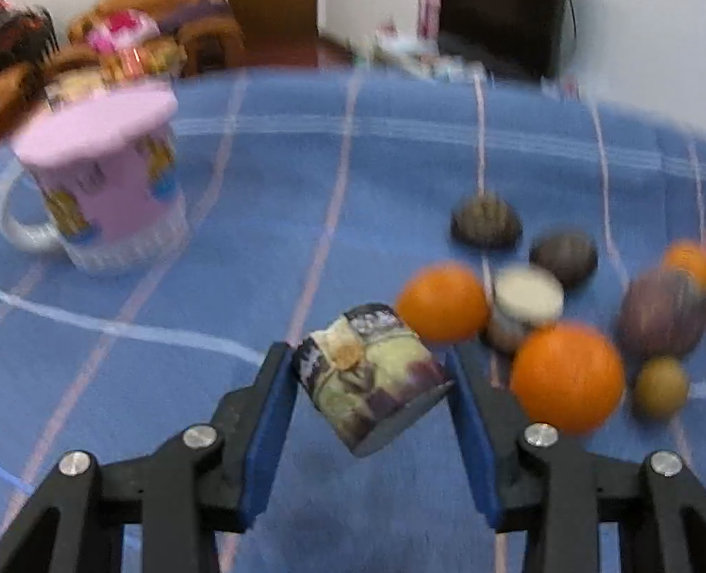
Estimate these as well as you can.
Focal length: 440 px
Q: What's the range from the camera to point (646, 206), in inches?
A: about 9.8 in
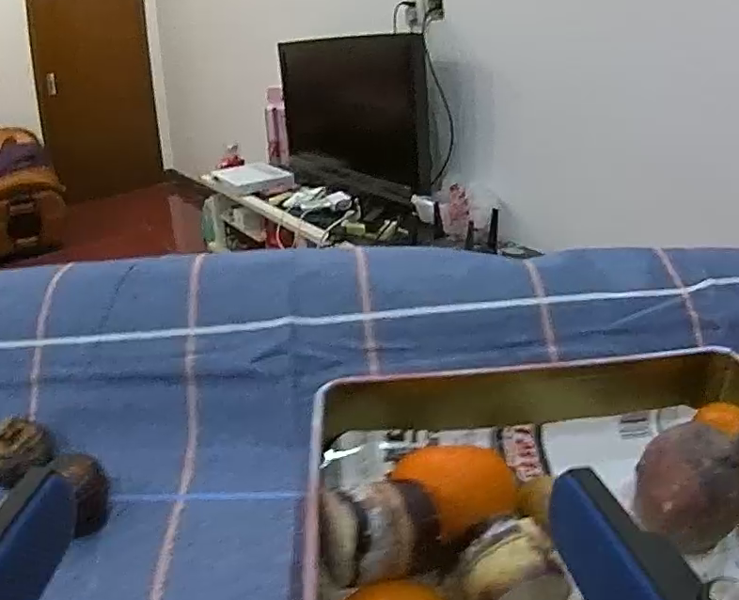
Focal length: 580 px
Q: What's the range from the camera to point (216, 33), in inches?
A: about 113.2 in
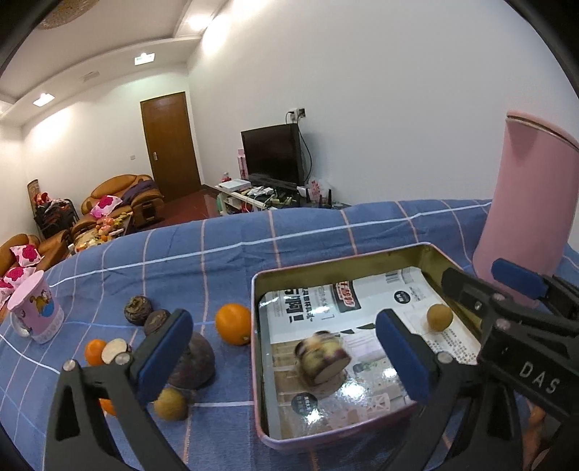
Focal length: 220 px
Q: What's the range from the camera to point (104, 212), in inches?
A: about 92.8 in
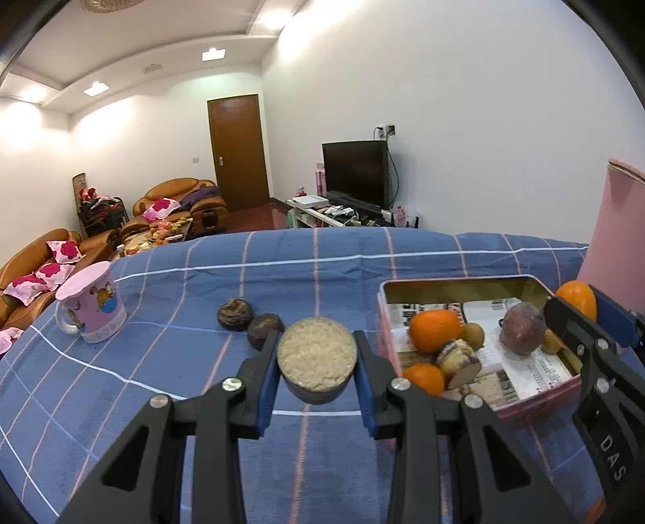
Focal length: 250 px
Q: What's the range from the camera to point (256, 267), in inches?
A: about 11.6 in
